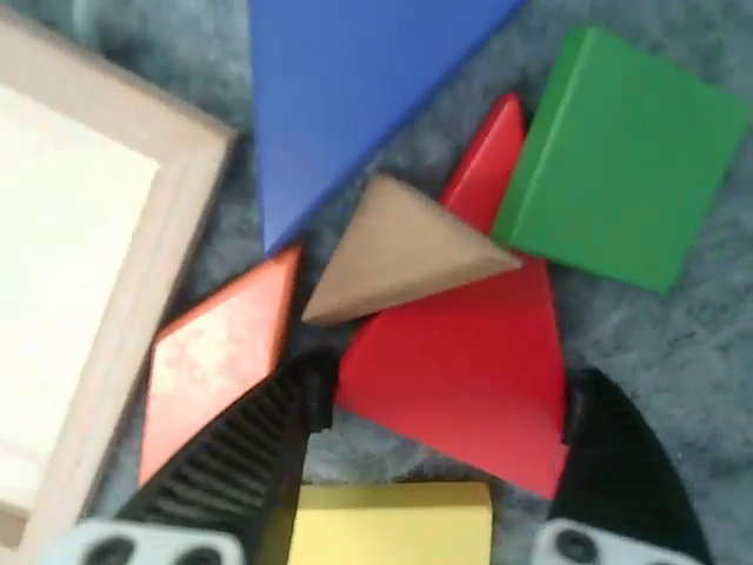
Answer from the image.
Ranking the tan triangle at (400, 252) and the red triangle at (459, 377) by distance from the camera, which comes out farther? the red triangle
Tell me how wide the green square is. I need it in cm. 3.5 centimetres
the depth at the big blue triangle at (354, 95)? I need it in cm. 8.7 centimetres
